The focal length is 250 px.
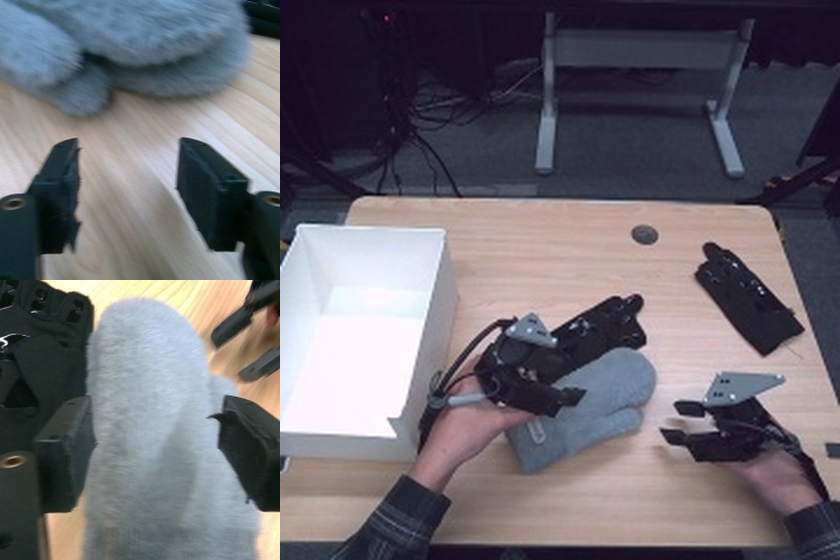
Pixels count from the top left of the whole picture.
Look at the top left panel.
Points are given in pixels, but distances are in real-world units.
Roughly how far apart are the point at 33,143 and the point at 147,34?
7.8cm

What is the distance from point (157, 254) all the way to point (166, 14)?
0.10 meters

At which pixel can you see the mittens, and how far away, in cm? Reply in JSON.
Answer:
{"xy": [93, 40], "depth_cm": 11.9}

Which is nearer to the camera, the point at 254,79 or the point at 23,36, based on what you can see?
the point at 23,36

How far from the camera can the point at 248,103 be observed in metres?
0.15

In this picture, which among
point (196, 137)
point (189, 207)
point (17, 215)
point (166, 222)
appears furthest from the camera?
point (196, 137)

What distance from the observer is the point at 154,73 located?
13.4cm

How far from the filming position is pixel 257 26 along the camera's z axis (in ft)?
0.56

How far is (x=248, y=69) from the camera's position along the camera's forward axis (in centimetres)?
15.9

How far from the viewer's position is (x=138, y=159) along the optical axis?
127 millimetres

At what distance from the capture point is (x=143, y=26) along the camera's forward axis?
0.374 ft

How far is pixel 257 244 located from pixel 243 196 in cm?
1.2

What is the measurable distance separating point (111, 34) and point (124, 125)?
0.05 m

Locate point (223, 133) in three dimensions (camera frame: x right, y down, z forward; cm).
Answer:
(4.2, -0.3, 13.7)

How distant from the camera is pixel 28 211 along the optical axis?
5.9 cm

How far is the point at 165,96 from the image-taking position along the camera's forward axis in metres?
0.15

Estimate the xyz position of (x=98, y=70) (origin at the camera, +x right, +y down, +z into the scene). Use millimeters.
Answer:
(-22, -37, 133)

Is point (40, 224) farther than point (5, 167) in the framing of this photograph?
No
